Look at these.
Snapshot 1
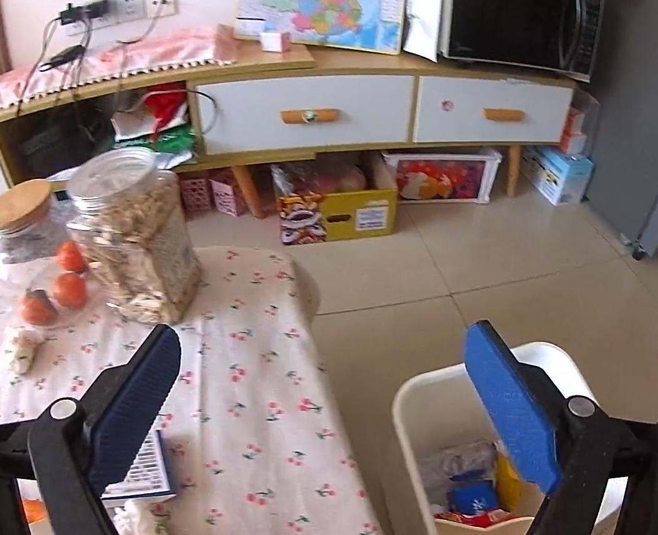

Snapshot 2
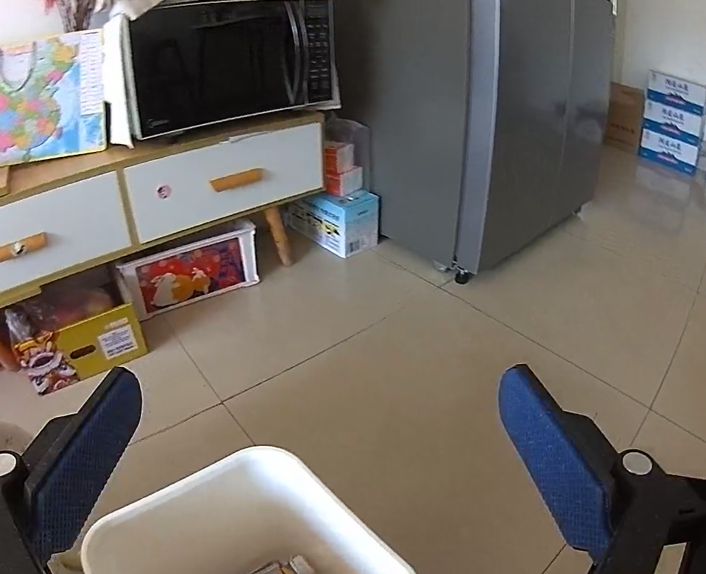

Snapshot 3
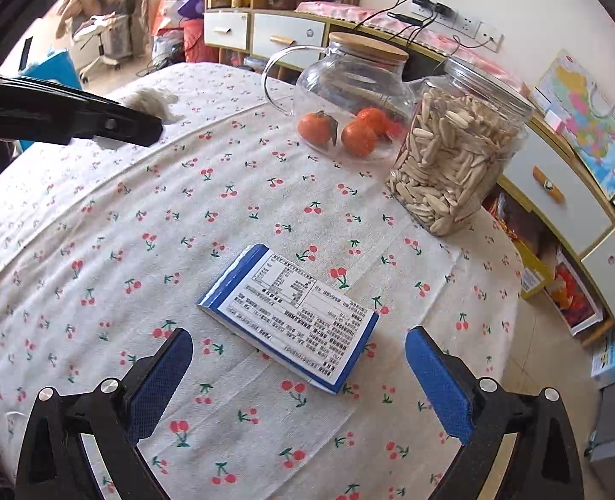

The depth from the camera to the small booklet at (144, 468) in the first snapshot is 232 millimeters.
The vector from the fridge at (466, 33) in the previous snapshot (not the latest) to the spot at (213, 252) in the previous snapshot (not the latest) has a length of 757 millimeters.
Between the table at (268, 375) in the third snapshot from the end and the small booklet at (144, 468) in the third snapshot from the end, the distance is 136 millimeters.
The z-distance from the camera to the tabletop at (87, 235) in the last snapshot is 178 millimeters.
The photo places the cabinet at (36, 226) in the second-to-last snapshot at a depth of 674 millimeters.
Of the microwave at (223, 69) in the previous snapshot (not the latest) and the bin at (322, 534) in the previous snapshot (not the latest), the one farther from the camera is the microwave.
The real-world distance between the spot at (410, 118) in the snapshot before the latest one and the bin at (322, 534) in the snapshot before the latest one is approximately 910 millimeters.
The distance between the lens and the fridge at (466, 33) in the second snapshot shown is 792 millimeters.
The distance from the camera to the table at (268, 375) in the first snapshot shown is 324 millimeters.
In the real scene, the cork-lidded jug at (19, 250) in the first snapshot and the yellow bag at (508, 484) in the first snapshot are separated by 638 millimeters, point to point.
